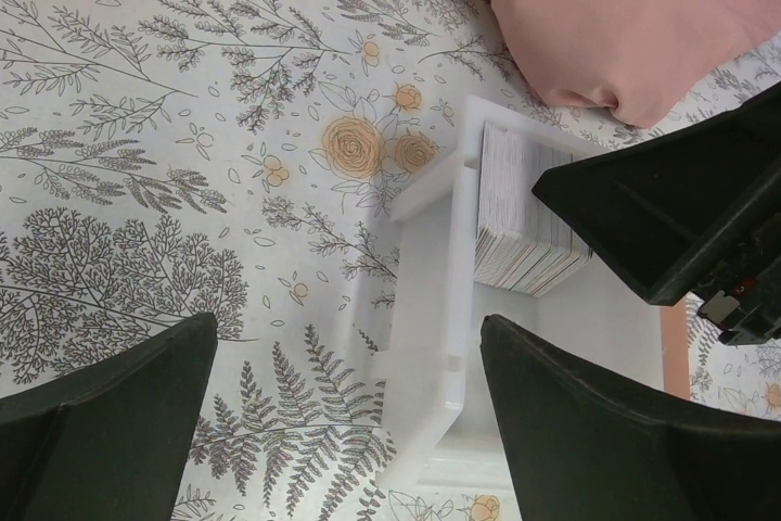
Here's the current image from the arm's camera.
Q: How should I move, left or right, to get my gripper in line with the white tray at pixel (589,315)?
A: Right.
Q: Forward distance along the gripper's pointing direction, fingertips to the white tray? Measure in centimetres.
A: The white tray is 7.1 centimetres ahead.
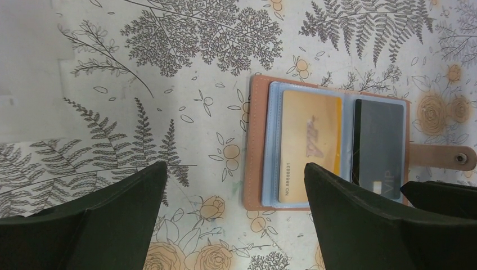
Q: How should I move, left or right, to get my gripper in line with the black credit card at pixel (378,145)?
A: Right.
Q: Forward distance along the gripper's pointing direction, fingertips to the black credit card at pixel (378,145)? Measure in centimetres.
A: The black credit card at pixel (378,145) is 4.8 centimetres ahead.
